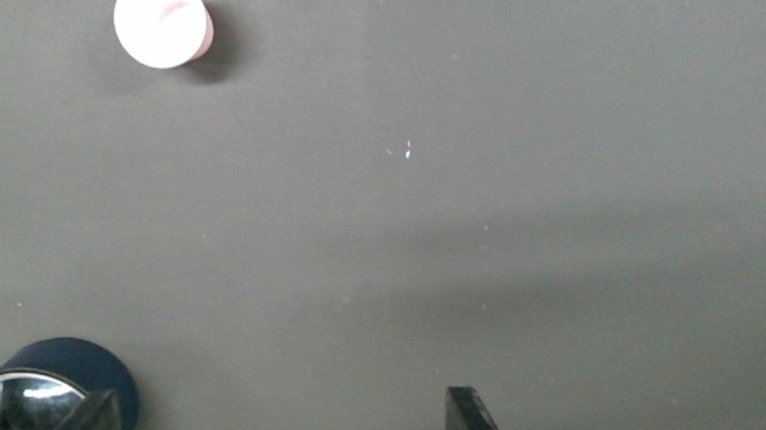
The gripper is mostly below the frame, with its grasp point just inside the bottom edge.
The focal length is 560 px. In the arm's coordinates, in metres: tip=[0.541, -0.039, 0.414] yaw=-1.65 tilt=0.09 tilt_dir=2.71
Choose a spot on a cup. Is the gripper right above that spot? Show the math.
Cup: at (160, 19)
Going straight down, the gripper lands at: (324, 202)
Error right in the image ≈ -0.136 m
Error up in the image ≈ 0.174 m
Image right, in the arm's axes = (cos(yaw), sin(yaw)) = (cos(-1.65), sin(-1.65)) = (-0.079, -0.997)
Image up, in the arm's axes = (-sin(yaw), cos(yaw)) = (0.997, -0.079)
Move = error right × image right + error up × image up = -0.136 × (-0.079, -0.997) + 0.174 × (0.997, -0.079) = (0.184, 0.122) m
Goal = tip + move = (0.541, -0.039) + (0.184, 0.122) = (0.725, 0.083) m
Length of the move = √(0.184² + 0.122²) = 0.221 m
Lined up (within 0.02 m)? 0.221 ≥ 0.02, so no
